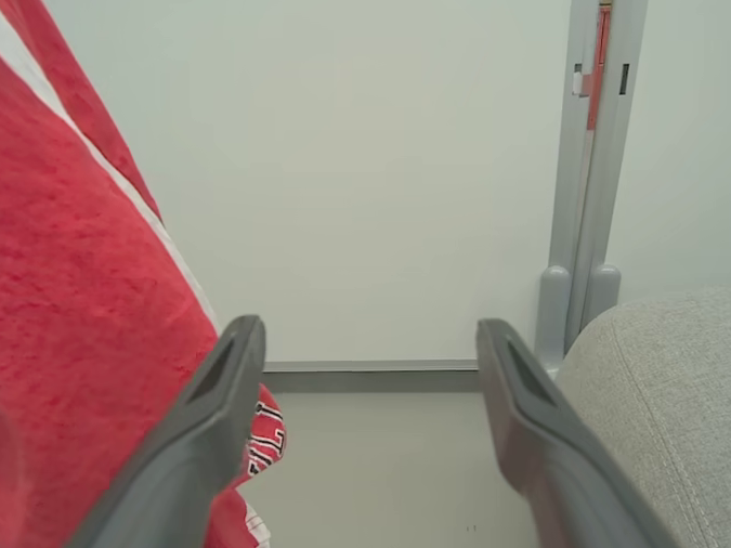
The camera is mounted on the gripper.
[request] I want to know how far the spot at x=292, y=161 is from the camera. Round it.
[reply] 28 inches
[request] Is it more than 52 inches from the camera to the spot at x=496, y=302?
[reply] nope
[request] How far away does the spot at x=687, y=477 sit from the point where this was shot? Round it.
[reply] 12 inches
[request] What's the camera depth reading for the spot at x=257, y=196? Round it.
[reply] 29 inches
